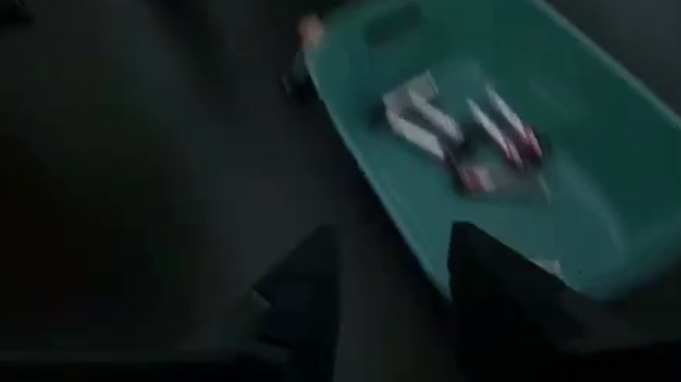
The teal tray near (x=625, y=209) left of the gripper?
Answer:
No.
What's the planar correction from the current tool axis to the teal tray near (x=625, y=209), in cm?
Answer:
11.2 to the right, 3.9 down
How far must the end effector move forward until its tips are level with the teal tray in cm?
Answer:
9.6
